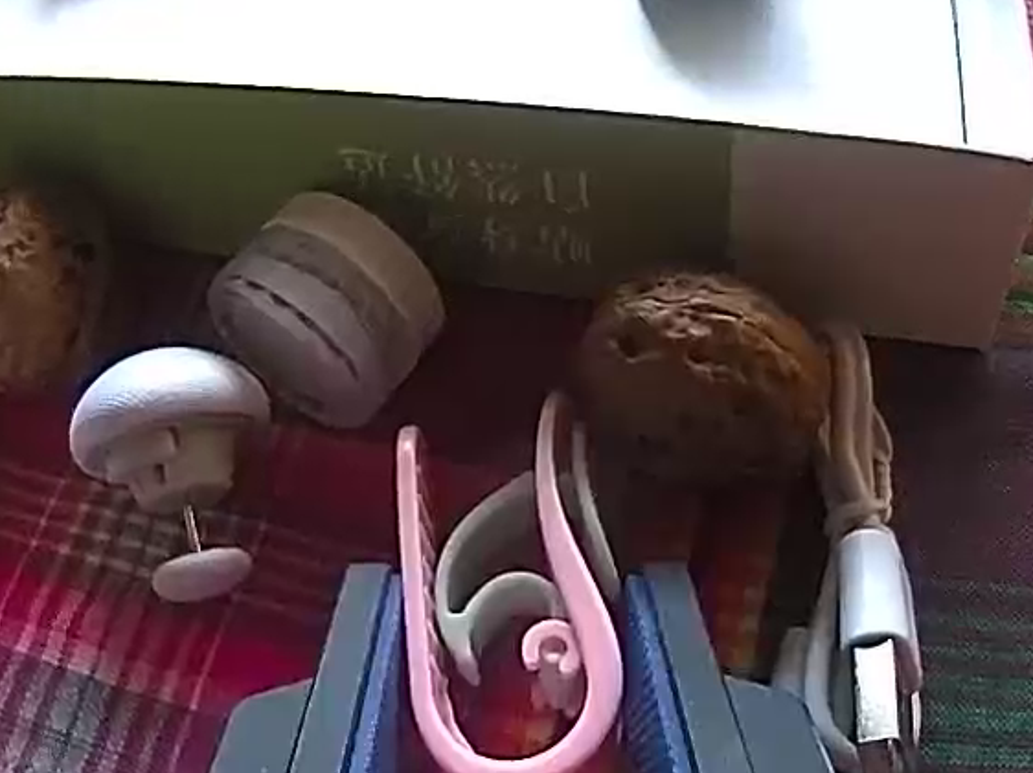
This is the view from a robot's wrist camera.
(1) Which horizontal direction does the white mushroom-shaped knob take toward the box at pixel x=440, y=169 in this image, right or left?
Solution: Right
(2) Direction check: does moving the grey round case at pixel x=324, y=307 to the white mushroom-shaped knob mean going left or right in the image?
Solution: Left
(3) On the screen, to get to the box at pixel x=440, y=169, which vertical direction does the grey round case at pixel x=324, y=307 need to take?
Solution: Up
